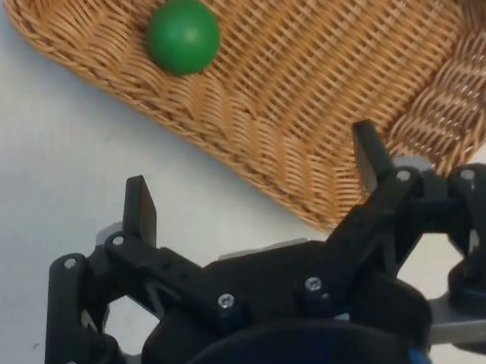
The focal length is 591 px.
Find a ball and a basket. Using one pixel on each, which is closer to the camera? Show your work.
Ball: pixel (184, 37), depth ≈ 35.0 cm
Basket: pixel (291, 127), depth ≈ 41.7 cm
Compare the depths: 35.0 < 41.7
Answer: ball
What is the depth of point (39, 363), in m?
0.522
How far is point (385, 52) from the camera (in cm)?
39.6
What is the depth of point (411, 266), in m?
0.494
